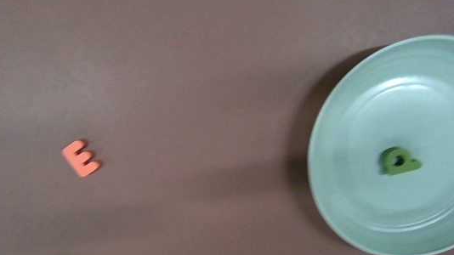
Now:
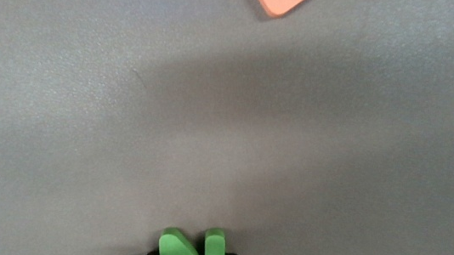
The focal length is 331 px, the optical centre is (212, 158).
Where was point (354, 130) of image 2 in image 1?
[126, 220]
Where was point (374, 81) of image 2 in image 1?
[132, 200]
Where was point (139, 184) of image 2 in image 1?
[31, 241]
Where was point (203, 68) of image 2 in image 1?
[57, 193]
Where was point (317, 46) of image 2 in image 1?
[105, 186]
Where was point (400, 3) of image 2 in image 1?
[139, 170]
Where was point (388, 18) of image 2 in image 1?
[135, 175]
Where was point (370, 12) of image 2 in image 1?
[126, 173]
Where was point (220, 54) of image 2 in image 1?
[64, 188]
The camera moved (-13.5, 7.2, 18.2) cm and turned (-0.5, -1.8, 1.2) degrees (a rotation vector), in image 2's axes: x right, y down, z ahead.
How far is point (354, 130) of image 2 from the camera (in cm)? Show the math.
In image 1: (126, 220)
Lens distortion: small
Without the rotation = (126, 220) rotated by (0.5, 1.8, -1.2) degrees = (138, 218)
Parallax in x = 138 − 354 = -216 px
Pixels from centre = 138 − 212 = -74 px
Depth = (focal length × move right − pixels from centre × move ahead) ÷ parallax = (331 × (-13.5) − (-74) × 18.2) ÷ (-216) = (-4468.5 − (-1346.8)) ÷ (-216) = -3121.7 ÷ (-216) = 14.5 cm
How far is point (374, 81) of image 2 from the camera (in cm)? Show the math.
In image 1: (132, 200)
Lens distortion: small
Without the rotation = (132, 200) rotated by (0.5, 1.8, -1.2) degrees = (144, 198)
Parallax in x = 144 − 374 = -230 px
Pixels from centre = 144 − 212 = -68 px
Depth = (focal length × move right − pixels from centre × move ahead) ÷ parallax = (331 × (-13.5) − (-68) × 18.2) ÷ (-230) = (-4468.5 − (-1237.6)) ÷ (-230) = -3230.9 ÷ (-230) = 14.0 cm
